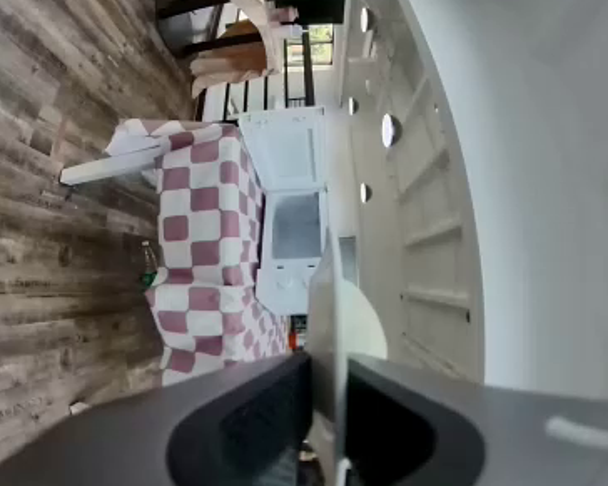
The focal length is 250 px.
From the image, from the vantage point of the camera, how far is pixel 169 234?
0.660m

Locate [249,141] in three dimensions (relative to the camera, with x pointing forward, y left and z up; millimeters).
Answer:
(728, 168, 312)

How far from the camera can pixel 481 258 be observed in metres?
1.662

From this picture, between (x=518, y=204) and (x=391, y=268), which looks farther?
(x=391, y=268)

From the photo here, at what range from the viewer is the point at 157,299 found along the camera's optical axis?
618 millimetres

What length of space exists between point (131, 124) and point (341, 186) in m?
5.936

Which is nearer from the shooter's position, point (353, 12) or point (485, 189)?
point (485, 189)

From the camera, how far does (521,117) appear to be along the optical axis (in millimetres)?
1737

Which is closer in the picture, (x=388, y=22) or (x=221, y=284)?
(x=221, y=284)

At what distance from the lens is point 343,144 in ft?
20.296

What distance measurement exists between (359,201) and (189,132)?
5.802 m

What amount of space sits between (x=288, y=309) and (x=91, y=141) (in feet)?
3.756

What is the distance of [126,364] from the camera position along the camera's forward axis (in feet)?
3.521

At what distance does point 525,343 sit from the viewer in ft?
5.175

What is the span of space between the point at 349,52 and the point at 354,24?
0.638 m

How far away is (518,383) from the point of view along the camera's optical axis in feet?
5.093

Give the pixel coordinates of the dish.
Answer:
[336,351]

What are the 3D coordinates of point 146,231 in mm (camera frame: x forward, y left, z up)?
(1321, 910, 59)
